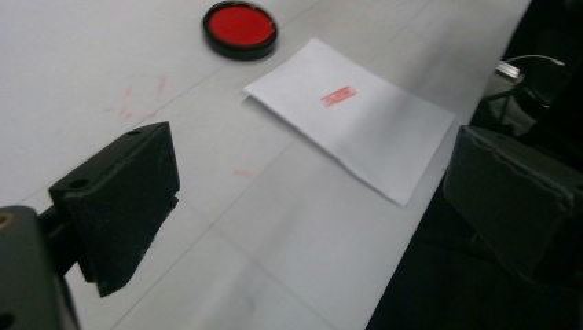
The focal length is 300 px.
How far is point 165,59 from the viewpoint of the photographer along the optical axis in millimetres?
250

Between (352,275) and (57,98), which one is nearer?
(352,275)

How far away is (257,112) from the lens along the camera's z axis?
237mm

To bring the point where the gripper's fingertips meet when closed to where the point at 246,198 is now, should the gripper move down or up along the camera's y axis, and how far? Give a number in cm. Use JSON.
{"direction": "down", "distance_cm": 2.7}

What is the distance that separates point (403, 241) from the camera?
20.2 centimetres

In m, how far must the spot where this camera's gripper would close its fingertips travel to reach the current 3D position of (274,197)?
0.100

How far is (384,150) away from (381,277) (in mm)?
97

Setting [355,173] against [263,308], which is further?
[355,173]

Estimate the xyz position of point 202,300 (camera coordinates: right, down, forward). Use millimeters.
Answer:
(-49, 74, 163)

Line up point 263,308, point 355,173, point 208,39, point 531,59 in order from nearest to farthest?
1. point 263,308
2. point 355,173
3. point 208,39
4. point 531,59

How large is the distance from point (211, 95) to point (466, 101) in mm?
239

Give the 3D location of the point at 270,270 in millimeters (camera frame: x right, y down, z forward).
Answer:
(-13, 62, 177)

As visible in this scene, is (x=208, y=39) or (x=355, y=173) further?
(x=208, y=39)

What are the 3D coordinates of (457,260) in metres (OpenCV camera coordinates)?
(0.120, 0.069, 0.215)

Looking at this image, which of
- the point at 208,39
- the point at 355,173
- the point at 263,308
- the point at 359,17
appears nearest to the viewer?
the point at 263,308

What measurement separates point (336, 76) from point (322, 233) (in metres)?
0.149

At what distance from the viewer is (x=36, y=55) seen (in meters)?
0.229

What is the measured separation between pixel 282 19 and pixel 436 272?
0.880ft

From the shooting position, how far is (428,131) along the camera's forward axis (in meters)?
0.253

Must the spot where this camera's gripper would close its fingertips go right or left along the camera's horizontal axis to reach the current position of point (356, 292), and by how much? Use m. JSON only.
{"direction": "right", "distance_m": 0.035}

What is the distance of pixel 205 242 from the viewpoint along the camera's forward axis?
0.179 m

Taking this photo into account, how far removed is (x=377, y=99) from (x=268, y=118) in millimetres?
101

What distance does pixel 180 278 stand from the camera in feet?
0.547

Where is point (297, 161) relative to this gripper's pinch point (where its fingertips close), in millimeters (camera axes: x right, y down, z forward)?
(0, 2, 112)

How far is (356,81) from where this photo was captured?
273mm

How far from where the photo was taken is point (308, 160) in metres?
0.222

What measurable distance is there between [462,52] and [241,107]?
0.850ft
